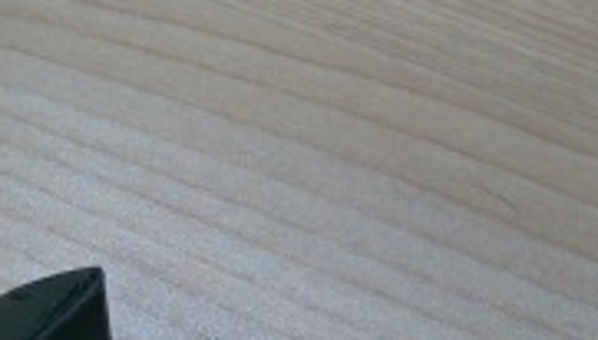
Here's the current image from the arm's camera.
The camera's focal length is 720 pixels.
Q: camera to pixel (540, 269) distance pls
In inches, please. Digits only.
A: 4.1
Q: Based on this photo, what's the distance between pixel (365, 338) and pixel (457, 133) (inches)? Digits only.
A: 1.6
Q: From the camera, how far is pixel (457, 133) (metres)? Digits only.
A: 0.120
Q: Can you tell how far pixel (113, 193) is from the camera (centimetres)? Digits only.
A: 12.0
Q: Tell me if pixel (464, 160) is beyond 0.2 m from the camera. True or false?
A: False
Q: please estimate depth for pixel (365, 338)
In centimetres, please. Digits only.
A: 10.2
